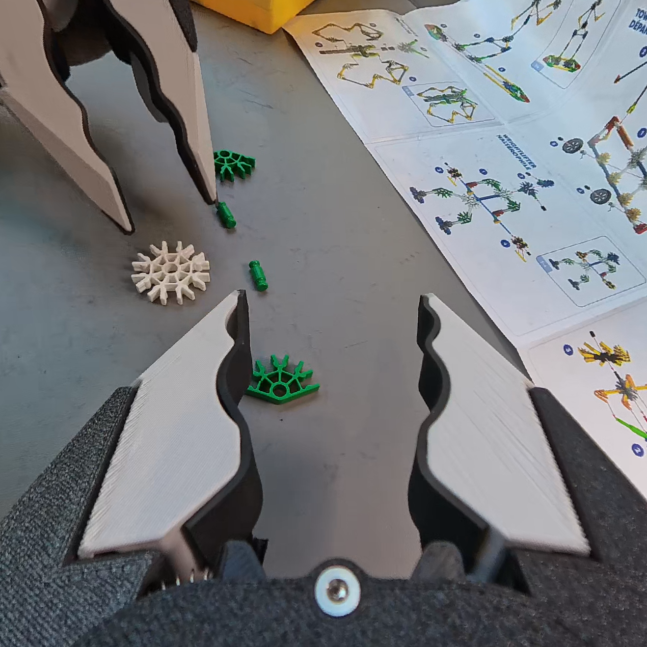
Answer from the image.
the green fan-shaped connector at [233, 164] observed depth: 25.9 centimetres.
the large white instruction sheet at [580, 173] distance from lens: 32.3 centimetres.
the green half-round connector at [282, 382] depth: 18.5 centimetres.
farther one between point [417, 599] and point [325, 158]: Point [325, 158].
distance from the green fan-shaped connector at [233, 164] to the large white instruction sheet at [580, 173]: 27.8 centimetres.
